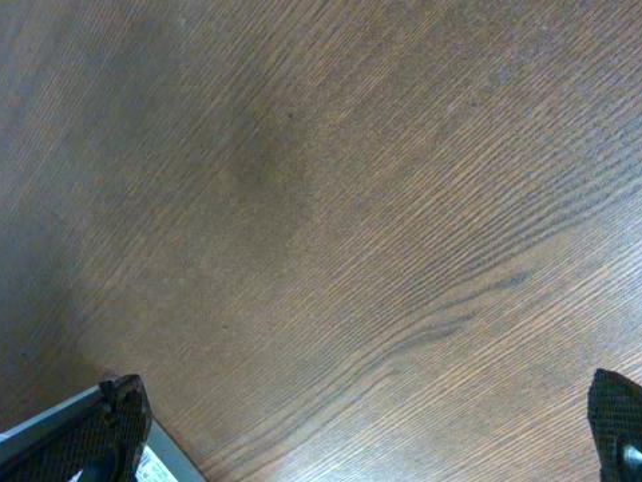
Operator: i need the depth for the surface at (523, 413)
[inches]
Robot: 9.7 inches
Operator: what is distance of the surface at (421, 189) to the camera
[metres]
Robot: 0.243 metres
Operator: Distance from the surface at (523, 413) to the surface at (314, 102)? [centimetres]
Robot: 22.1 centimetres
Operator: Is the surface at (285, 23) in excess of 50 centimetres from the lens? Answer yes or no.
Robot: No
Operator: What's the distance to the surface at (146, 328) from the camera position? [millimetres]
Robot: 334 millimetres
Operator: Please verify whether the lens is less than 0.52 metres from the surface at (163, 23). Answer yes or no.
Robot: Yes
